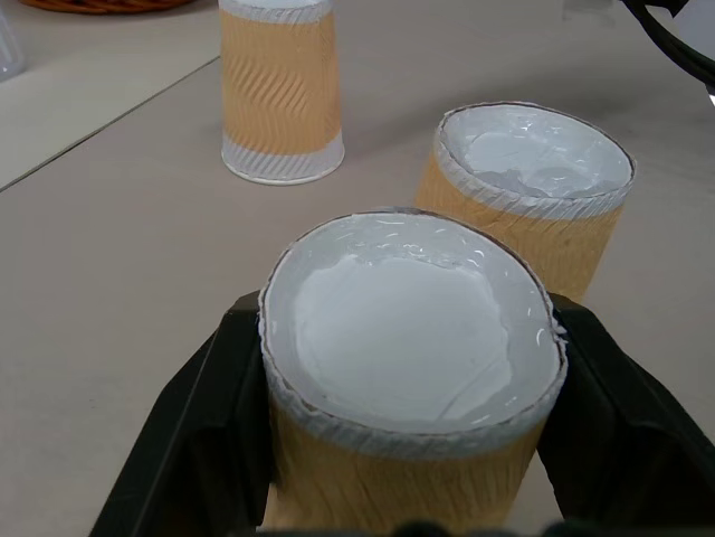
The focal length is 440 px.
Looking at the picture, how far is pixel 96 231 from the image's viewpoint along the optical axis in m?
0.203

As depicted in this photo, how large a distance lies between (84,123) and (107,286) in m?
0.147

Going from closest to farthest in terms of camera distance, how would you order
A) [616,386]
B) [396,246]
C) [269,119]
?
[616,386] → [396,246] → [269,119]

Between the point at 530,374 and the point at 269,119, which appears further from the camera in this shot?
the point at 269,119

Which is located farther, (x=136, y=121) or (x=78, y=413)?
(x=136, y=121)

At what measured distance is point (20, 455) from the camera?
0.131m

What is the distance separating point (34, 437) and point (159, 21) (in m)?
0.395

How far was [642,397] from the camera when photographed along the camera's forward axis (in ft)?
0.200

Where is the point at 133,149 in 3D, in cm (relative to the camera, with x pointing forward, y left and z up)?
(25.2, 13.0, 7.0)

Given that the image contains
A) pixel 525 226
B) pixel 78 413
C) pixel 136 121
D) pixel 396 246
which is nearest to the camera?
pixel 396 246

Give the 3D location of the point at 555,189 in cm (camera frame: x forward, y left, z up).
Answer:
(10.8, -4.8, 2.0)

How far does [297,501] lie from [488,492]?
30 mm

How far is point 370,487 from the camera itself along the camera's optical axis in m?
0.061

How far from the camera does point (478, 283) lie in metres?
0.078

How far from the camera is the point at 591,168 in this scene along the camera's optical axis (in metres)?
0.115

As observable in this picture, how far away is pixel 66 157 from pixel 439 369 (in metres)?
0.260

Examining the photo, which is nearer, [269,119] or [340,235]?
[340,235]

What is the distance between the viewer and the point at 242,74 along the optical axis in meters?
0.205

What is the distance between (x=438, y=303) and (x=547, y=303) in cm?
1.8

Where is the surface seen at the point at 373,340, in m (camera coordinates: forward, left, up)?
(0.070, -0.002, -0.011)

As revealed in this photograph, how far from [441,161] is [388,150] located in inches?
6.36

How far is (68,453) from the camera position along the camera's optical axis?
0.133m

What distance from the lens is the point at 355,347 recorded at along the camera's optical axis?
69 mm
